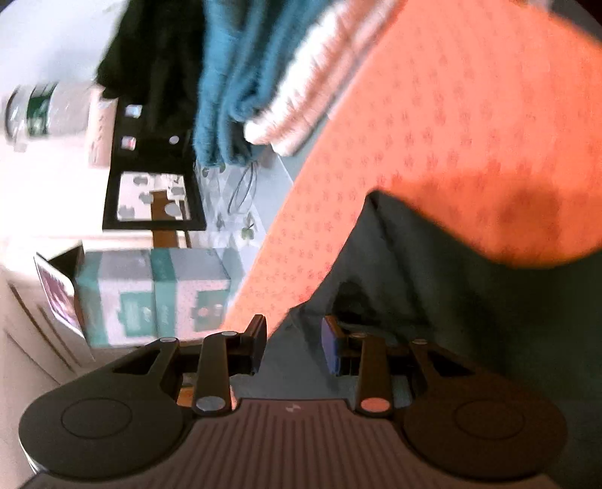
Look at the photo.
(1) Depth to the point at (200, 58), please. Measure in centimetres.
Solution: The point at (200, 58) appears at a camera distance of 22.9 centimetres.
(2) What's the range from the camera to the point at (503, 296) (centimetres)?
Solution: From the viewpoint of this photo, the point at (503, 296) is 13.3 centimetres away.
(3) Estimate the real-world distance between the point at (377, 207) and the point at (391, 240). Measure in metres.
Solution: From the point at (377, 207) to the point at (391, 240) it is 0.031 metres.
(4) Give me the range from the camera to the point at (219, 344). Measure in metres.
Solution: From where the picture was taken, the point at (219, 344) is about 0.089 metres away.
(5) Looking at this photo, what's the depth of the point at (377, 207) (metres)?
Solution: The camera sees the point at (377, 207) at a depth of 0.208 metres.
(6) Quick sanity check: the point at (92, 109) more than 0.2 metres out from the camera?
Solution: Yes.
